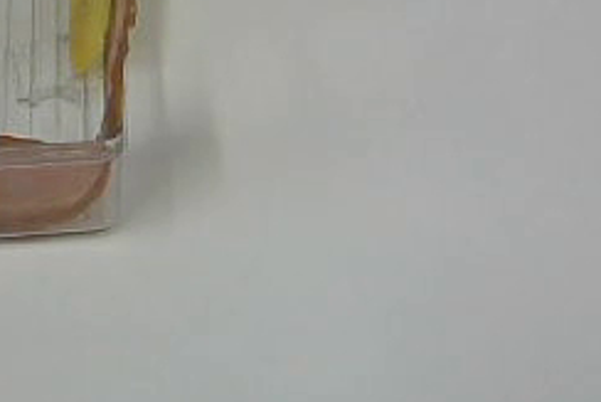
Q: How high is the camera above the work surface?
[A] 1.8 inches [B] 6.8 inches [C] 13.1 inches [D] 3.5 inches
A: C
